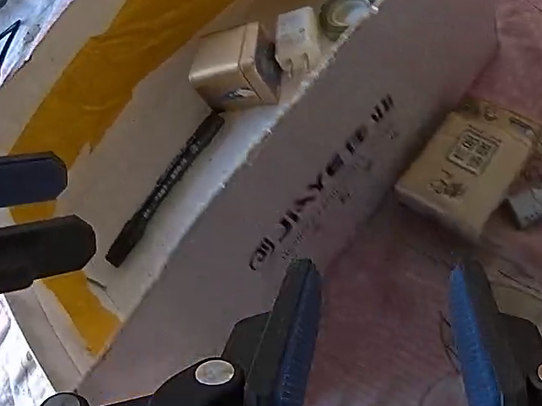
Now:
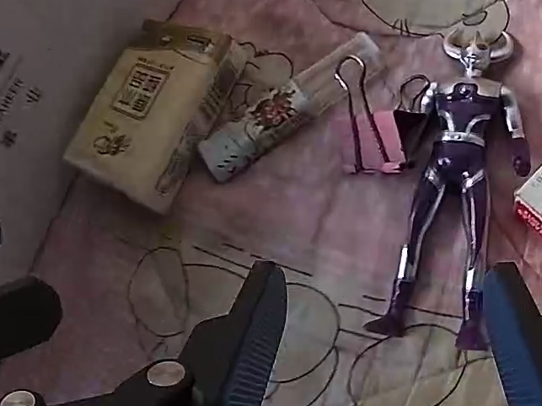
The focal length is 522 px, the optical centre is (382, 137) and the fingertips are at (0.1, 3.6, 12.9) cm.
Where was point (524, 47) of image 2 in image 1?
out of view
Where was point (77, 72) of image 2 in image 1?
[417, 124]
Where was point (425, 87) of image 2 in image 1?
out of view
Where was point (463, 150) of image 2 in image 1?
out of view
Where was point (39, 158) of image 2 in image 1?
[377, 184]
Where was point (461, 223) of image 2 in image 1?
out of view
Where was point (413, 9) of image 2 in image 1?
out of view
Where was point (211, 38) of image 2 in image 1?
[529, 125]
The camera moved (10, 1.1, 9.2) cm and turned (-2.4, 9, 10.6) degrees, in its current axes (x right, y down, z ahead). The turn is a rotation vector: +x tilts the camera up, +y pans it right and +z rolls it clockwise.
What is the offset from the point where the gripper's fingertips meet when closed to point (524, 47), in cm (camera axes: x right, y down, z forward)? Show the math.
Same point in image 1: out of view, so can't triangulate
Estimated depth ≈ 18.6 cm
Right of the camera ≈ 5.3 cm
Down from the camera ≈ -3.3 cm
From the fingertips = (right, down, depth) - fingertips = (5.3, -3.3, 18.6) - (0.1, 3.6, 12.9) = (5.2, -6.9, 5.7) cm
Would closing now pinch that exact spot? no
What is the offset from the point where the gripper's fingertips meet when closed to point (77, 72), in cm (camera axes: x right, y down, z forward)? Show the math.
Same point in image 1: (417, 124)
Lens distortion: too large to triangulate
Estimated depth ≈ 19.7 cm
Right of the camera ≈ -13.3 cm
Down from the camera ≈ -2.8 cm
From the fingertips = (right, down, depth) - fingertips = (-13.3, -2.8, 19.7) - (0.1, 3.6, 12.9) = (-13.4, -6.4, 6.8) cm
Would closing now pinch that exact spot? no
